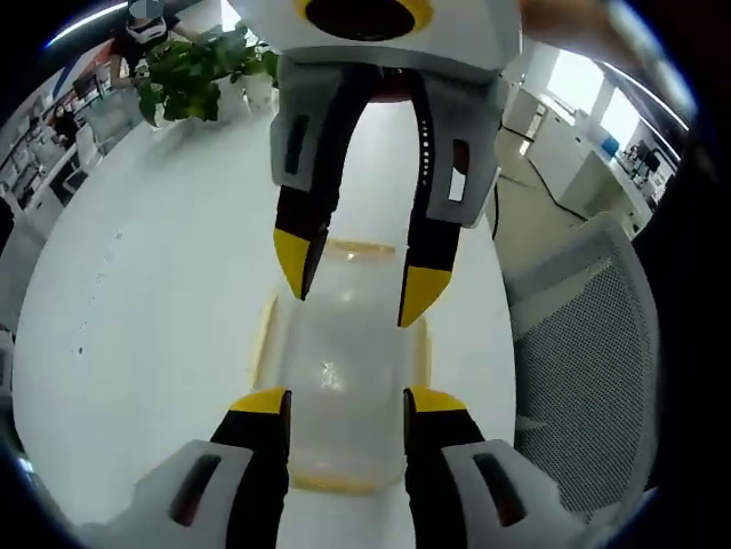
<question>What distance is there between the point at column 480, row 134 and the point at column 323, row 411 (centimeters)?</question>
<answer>Approximately 22.1 cm.</answer>
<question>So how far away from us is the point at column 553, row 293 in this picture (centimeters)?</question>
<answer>Approximately 21.8 cm.</answer>
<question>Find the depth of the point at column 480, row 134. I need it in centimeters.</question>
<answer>Approximately 7.1 cm.</answer>
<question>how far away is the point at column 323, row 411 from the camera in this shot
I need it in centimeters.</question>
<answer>Approximately 18.8 cm.</answer>
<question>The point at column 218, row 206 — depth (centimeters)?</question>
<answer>Approximately 29.6 cm.</answer>
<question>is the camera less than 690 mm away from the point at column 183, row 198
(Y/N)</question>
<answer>Y.</answer>
